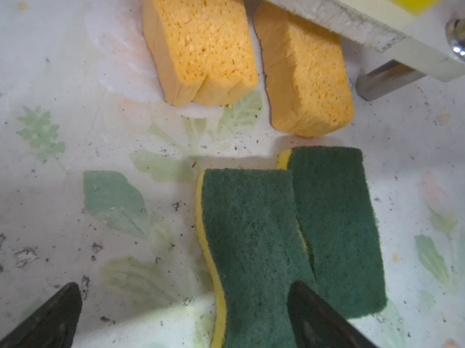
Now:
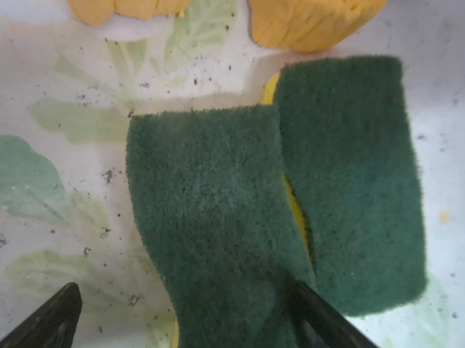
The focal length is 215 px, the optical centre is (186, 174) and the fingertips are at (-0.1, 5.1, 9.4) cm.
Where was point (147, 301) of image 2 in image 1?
[196, 303]
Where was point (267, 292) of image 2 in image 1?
[286, 295]
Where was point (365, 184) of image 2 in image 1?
[345, 226]
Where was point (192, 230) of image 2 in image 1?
[241, 246]
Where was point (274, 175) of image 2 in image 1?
[290, 214]
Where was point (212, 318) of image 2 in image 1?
[251, 310]
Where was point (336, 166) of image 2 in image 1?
[327, 213]
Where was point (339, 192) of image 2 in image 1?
[329, 230]
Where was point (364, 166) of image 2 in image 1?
[344, 214]
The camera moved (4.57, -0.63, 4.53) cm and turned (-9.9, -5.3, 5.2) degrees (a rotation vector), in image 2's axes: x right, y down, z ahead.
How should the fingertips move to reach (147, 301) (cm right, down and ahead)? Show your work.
Same point in image 1: (196, 303)
Lens distortion: small
Without the rotation = (196, 303) rotated by (9.9, 5.3, -5.2) degrees = (224, 256)
Disparity in x = 224 - 147 = 77 px
Pixels from centre = 224 - 186 = 38 px
Depth = (focal length · move right - pixels from centre · move ahead) / disparity = (215 · 4.57 - 38 · 4.53) / 77 = (982.55 - 172.14) / 77 = 810.41 / 77 = 10.5 cm
Right of the camera ≈ -1.9 cm
Down from the camera ≈ 5.8 cm
Offset = (right, down, depth) - fingertips = (-1.9, 5.8, 10.5) - (-0.1, 5.1, 9.4) = (-1.8, 0.7, 1.1) cm
Between the fingers? maybe
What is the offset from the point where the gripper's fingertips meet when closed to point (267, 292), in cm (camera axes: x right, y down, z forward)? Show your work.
Same point in image 1: (286, 295)
Lens distortion: small, but non-square pixels can throw off triangulation
Depth ≈ 8.9 cm
Right of the camera ≈ 3.4 cm
Down from the camera ≈ 4.6 cm
Offset = (right, down, depth) - fingertips = (3.4, 4.6, 8.9) - (-0.1, 5.1, 9.4) = (3.5, -0.5, -0.5) cm
Between the fingers? maybe
